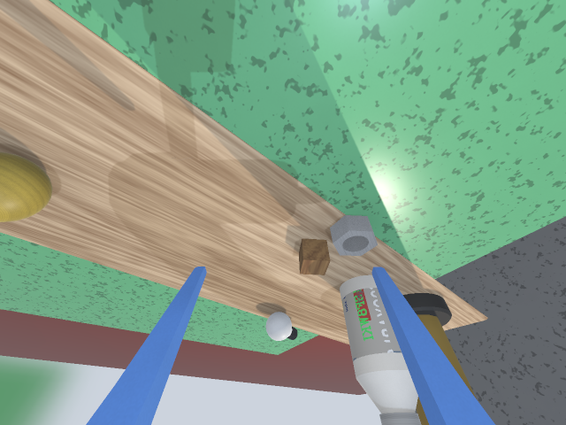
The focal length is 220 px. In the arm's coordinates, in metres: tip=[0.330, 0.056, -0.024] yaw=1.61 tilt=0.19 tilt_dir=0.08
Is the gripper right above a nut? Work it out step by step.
Nut: pixel (353, 228)
Going straight down, the gripper lands at: (287, 187)
Offset right in the picture ≈ 0.051 m
Offset up in the picture ≈ -0.029 m
Picture right, in the arm's axes = (cos(yaw), sin(yaw)) = (cos(1.61), sin(1.61)) = (-0.039, 0.999)
Picture up, in the arm's axes = (-sin(yaw), cos(yaw)) = (-0.999, -0.039)
Move = offset right * picture right + offset up * picture up = 0.051 * (-0.039, 0.999) + (-0.029) * (-0.999, -0.039) = (0.027, 0.052) m
New position = tip + move = (0.330, 0.056) + (0.027, 0.052) = (0.357, 0.108) m
Length of the move = sqrt(0.027^2 + 0.052^2) = 0.059 m
Lined up (within 0.02 m)? 0.059 >= 0.02, so no
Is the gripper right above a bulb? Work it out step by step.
Bulb: pixel (280, 327)
Going straight down, the gripper lands at: (287, 187)
Offset right in the picture ≈ -0.009 m
Offset up in the picture ≈ -0.209 m
Picture right, in the arm's axes = (cos(yaw), sin(yaw)) = (cos(1.61), sin(1.61)) = (-0.039, 0.999)
Picture up, in the arm's axes = (-sin(yaw), cos(yaw)) = (-0.999, -0.039)
Move = offset right * picture right + offset up * picture up = -0.009 * (-0.039, 0.999) + (-0.209) * (-0.999, -0.039) = (0.209, -0.001) m
New position = tip + move = (0.330, 0.056) + (0.209, -0.001) = (0.539, 0.055) m
Length of the move = sqrt(0.209^2 + (-0.001)^2) = 0.209 m
Lined up (within 0.02 m)? 0.209 >= 0.02, so no
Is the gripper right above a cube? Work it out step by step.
Cube: pixel (313, 257)
Going straight down, the gripper lands at: (287, 187)
Offset right in the picture ≈ 0.022 m
Offset up in the picture ≈ -0.060 m
Picture right, in the arm's axes = (cos(yaw), sin(yaw)) = (cos(1.61), sin(1.61)) = (-0.039, 0.999)
Picture up, in the arm's axes = (-sin(yaw), cos(yaw)) = (-0.999, -0.039)
Move = offset right * picture right + offset up * picture up = 0.022 * (-0.039, 0.999) + (-0.060) * (-0.999, -0.039) = (0.059, 0.024) m
New position = tip + move = (0.330, 0.056) + (0.059, 0.024) = (0.389, 0.080) m
Length of the move = sqrt(0.059^2 + 0.024^2) = 0.064 m
Lined up (within 0.02 m)? 0.064 >= 0.02, so no
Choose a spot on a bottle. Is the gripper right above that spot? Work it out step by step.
Bottle: pixel (378, 353)
Going straight down, the gripper lands at: (287, 187)
Offset right in the picture ≈ 0.078 m
Offset up in the picture ≈ -0.126 m
Picture right, in the arm's axes = (cos(yaw), sin(yaw)) = (cos(1.61), sin(1.61)) = (-0.039, 0.999)
Picture up, in the arm's axes = (-sin(yaw), cos(yaw)) = (-0.999, -0.039)
Move = offset right * picture right + offset up * picture up = 0.078 * (-0.039, 0.999) + (-0.126) * (-0.999, -0.039) = (0.123, 0.083) m
New position = tip + move = (0.330, 0.056) + (0.123, 0.083) = (0.453, 0.139) m
Length of the move = sqrt(0.123^2 + 0.083^2) = 0.148 m
Lined up (within 0.02 m)? 0.148 >= 0.02, so no
